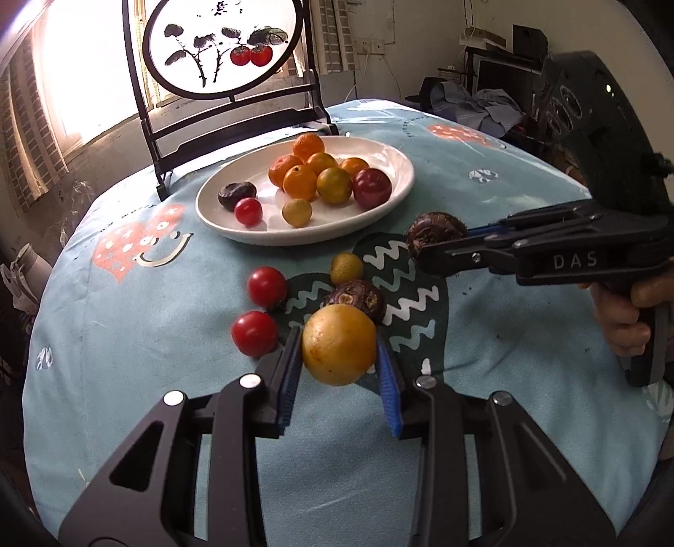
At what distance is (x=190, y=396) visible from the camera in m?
0.138

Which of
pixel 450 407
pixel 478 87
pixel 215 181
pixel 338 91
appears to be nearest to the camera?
pixel 450 407

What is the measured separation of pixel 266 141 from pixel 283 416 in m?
0.535

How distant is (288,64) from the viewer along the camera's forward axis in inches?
30.43

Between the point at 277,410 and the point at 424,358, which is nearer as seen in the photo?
the point at 277,410

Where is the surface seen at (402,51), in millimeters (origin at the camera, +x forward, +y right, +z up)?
(1013, 356, 1170)

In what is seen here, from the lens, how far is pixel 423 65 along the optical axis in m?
1.092

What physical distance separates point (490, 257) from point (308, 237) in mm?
136

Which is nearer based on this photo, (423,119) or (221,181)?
(221,181)

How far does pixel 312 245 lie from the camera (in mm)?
233

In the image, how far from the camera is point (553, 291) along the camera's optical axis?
0.558 ft

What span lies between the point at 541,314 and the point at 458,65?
1.716 m

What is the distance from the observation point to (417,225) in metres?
0.158

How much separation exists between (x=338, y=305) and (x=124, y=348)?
7.62 inches

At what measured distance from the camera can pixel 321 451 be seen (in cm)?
11.6

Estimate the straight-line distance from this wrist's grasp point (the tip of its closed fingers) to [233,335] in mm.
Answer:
70

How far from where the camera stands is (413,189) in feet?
0.963

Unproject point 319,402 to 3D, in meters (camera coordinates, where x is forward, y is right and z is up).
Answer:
(0.138, -0.010, -0.080)

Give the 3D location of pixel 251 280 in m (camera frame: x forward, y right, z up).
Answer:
(0.181, -0.062, -0.010)

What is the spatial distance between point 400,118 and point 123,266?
1.941ft

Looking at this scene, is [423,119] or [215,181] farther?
[423,119]

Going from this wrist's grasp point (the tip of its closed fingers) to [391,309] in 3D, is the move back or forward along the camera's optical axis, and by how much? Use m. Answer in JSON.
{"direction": "forward", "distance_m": 0.053}

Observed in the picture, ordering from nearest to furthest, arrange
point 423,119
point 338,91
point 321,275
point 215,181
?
point 321,275, point 215,181, point 423,119, point 338,91

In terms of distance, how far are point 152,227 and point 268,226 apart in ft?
0.604

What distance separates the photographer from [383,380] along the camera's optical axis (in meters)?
0.092

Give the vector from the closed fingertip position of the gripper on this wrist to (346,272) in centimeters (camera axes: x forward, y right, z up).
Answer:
(5.6, 0.7, 3.1)

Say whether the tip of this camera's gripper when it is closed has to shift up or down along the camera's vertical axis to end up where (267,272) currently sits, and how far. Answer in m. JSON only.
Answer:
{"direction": "up", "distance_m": 0.031}
